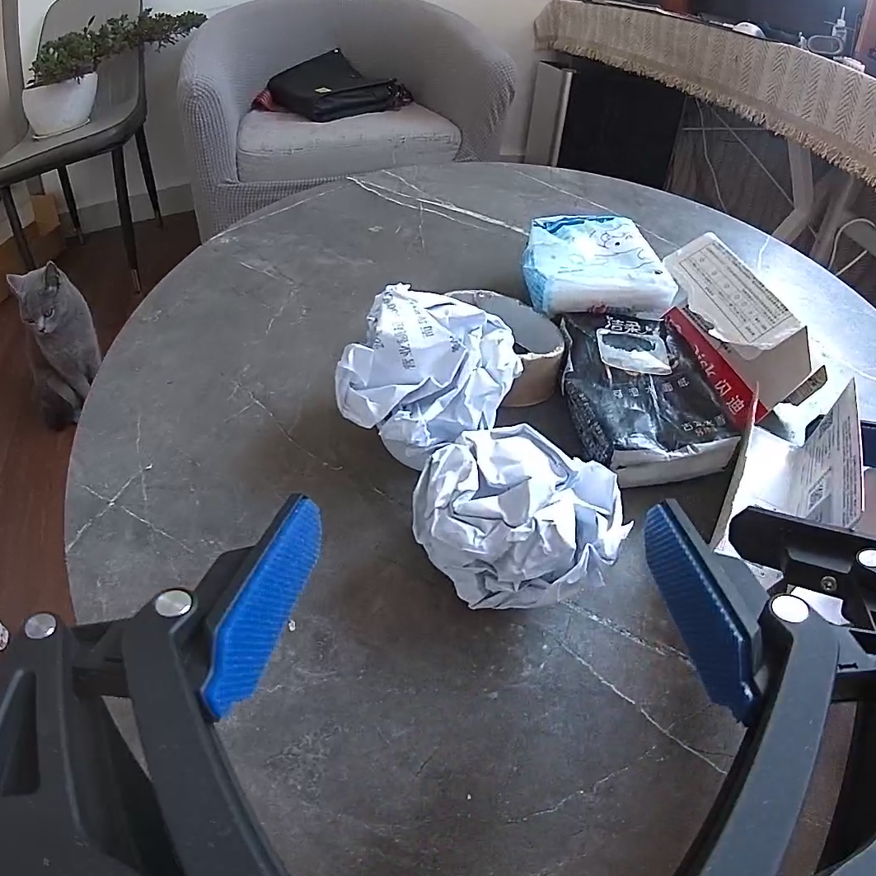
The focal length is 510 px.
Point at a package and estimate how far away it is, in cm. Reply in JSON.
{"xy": [581, 262], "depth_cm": 20.8}
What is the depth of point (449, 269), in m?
0.26
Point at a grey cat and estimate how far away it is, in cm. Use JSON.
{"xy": [54, 311], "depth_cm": 59.3}
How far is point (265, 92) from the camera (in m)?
1.10
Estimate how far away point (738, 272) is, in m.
0.19
